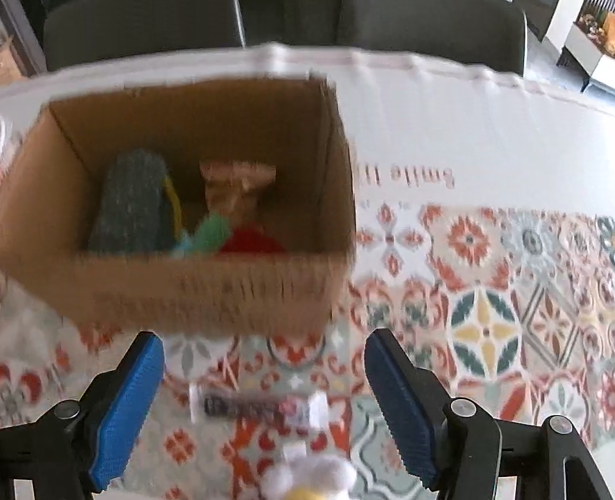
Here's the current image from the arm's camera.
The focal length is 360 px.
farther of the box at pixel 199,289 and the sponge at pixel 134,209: the sponge
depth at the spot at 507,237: 0.368 m
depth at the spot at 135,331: 0.297 m
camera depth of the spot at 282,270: 0.174 m
